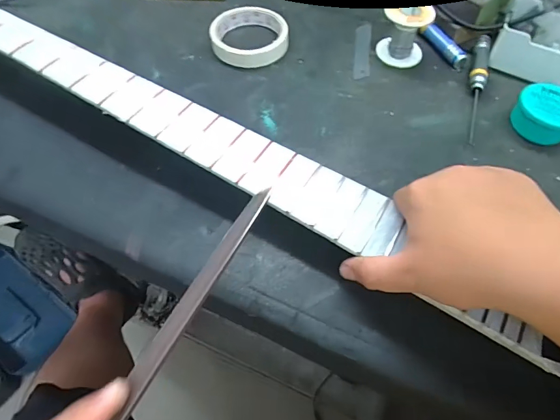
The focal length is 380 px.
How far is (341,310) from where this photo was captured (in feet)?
0.987

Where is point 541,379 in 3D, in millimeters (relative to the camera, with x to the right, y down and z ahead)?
(189, 123, 265)

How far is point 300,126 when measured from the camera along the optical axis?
400mm

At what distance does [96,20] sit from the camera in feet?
1.628

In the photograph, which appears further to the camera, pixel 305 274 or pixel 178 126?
pixel 178 126

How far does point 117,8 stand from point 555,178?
1.814 ft

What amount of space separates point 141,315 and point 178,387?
19.9cm

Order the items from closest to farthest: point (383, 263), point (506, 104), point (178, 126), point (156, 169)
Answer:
point (383, 263)
point (156, 169)
point (506, 104)
point (178, 126)

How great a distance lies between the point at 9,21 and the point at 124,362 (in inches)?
21.74

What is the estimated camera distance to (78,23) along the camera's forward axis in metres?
0.491

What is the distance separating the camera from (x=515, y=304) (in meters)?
0.215

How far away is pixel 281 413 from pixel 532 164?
83.7 centimetres

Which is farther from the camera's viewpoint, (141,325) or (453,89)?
(141,325)

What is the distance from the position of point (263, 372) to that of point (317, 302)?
2.506 ft

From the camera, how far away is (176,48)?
0.468 metres

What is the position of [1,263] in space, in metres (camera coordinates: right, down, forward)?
(-0.767, 0.149, 1.127)

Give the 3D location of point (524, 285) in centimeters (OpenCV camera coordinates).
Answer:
(14.0, 4.3, 21.0)

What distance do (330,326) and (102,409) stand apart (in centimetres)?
16.1

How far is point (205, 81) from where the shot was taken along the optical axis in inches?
16.87

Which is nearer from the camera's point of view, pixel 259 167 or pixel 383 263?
pixel 383 263

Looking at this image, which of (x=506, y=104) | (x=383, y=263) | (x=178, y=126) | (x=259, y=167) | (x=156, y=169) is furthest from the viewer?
(x=178, y=126)

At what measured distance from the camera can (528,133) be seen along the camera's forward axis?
0.382 m

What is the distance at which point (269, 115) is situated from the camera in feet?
1.340
